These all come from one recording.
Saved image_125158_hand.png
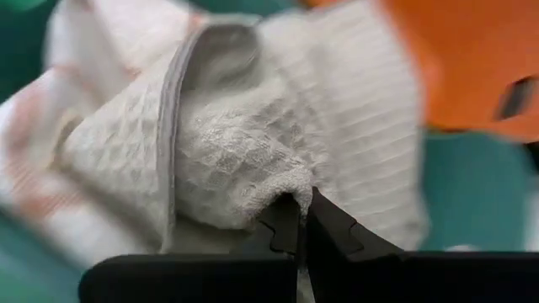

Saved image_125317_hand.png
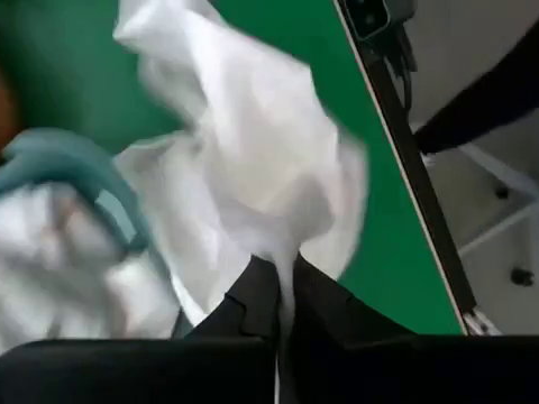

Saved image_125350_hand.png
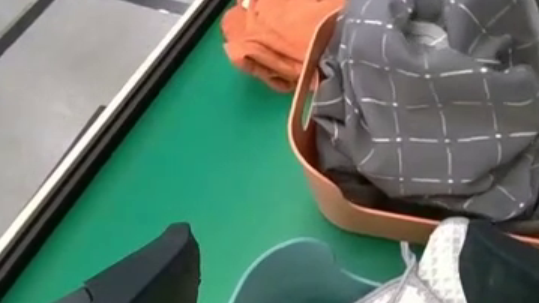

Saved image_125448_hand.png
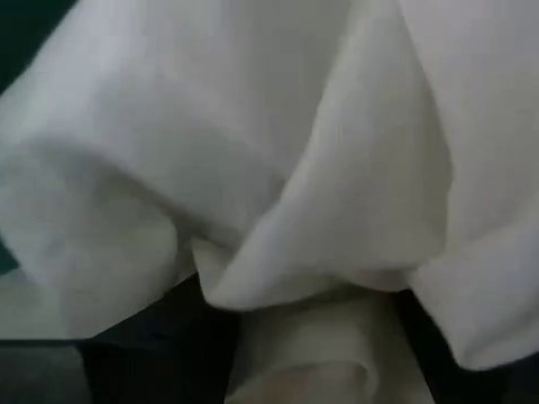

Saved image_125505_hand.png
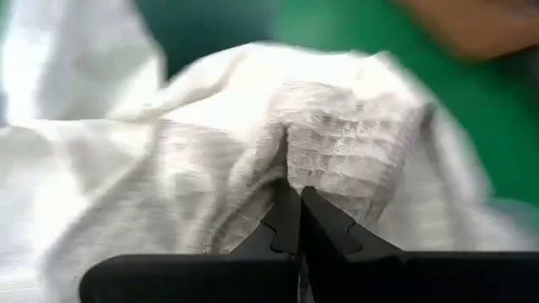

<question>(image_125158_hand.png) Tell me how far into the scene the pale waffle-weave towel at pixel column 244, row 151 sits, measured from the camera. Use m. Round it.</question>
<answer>0.09</answer>
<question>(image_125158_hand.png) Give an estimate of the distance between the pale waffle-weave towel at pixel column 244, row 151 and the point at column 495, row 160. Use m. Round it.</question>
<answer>0.18</answer>
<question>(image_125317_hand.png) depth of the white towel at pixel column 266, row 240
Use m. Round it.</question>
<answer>0.10</answer>
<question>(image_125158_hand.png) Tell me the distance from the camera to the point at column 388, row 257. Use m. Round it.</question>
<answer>0.04</answer>
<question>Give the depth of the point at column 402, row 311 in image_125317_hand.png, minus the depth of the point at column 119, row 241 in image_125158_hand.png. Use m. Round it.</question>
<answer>0.27</answer>
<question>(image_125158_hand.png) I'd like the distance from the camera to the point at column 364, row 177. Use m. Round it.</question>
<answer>0.14</answer>
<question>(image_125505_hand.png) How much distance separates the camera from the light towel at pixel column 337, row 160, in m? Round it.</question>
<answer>0.12</answer>
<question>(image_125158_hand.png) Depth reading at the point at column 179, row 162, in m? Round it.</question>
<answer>0.09</answer>
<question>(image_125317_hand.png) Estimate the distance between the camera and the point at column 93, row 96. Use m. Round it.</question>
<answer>0.28</answer>
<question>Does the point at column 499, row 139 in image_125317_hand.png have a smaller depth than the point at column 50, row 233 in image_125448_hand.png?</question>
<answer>no</answer>
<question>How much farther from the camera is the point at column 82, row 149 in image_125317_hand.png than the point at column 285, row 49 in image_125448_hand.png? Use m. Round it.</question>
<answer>0.17</answer>
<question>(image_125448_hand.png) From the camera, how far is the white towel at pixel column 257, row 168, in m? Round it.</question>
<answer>0.07</answer>
